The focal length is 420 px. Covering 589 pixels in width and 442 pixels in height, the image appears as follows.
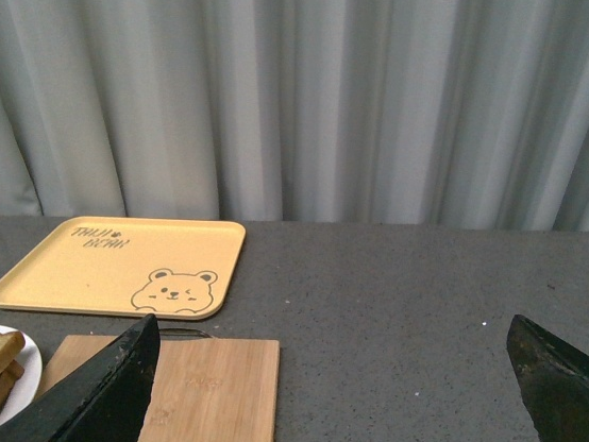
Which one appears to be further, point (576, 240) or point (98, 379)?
point (576, 240)

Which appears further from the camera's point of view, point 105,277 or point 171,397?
point 105,277

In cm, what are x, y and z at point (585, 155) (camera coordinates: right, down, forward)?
(46.4, -10.4, 67.8)

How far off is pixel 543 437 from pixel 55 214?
0.828m

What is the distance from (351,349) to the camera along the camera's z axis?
47.2 cm

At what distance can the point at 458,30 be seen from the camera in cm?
59.2

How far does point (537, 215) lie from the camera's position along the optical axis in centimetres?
70.9

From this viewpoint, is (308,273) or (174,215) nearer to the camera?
(308,273)

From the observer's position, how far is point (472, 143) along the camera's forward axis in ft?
2.257

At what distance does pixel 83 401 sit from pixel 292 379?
1.278 feet

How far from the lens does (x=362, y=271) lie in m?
0.604

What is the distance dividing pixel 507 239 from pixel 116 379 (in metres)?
0.713

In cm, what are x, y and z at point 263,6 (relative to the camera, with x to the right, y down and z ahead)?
(-4.3, -29.2, 58.0)

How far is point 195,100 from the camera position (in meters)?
0.642

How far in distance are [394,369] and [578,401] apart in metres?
0.393

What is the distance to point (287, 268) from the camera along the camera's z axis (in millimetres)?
613

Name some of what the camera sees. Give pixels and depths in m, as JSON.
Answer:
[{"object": "board", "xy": [205, 406], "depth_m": 0.390}, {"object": "tray", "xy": [120, 262], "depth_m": 0.621}]

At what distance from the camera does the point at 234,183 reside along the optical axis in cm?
72.6
